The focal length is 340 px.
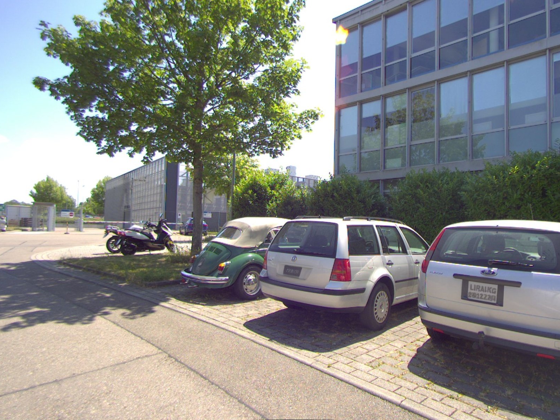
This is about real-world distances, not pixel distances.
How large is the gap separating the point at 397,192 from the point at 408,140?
4218mm

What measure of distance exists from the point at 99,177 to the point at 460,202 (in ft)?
280

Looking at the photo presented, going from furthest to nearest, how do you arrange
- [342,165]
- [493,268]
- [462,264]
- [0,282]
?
[342,165] → [0,282] → [462,264] → [493,268]

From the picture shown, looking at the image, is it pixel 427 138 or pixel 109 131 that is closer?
pixel 109 131

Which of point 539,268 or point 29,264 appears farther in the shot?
point 29,264

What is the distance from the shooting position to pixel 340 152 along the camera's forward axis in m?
16.4

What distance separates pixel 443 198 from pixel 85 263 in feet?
32.2

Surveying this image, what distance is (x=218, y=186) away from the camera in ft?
66.7

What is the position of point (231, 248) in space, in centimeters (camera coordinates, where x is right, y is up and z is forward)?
(-88, -67, 632)

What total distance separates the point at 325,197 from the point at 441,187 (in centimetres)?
372

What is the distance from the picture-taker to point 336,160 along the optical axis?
1670cm

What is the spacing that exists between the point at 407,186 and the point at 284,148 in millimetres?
4372

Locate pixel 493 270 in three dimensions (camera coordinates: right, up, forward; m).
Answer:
(2.04, -0.55, 3.19)

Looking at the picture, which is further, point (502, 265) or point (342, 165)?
point (342, 165)

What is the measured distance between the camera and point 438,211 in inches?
393

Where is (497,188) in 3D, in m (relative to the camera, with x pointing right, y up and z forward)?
(5.34, 0.51, 8.19)

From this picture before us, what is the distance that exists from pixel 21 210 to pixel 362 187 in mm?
47875

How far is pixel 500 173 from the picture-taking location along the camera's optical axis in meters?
8.25

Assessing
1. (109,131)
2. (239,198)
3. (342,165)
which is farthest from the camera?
(342,165)

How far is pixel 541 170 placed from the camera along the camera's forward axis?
24.7ft

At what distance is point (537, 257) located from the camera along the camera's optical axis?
308 centimetres

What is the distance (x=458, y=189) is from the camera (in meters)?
9.85

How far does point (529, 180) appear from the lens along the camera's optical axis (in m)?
7.62
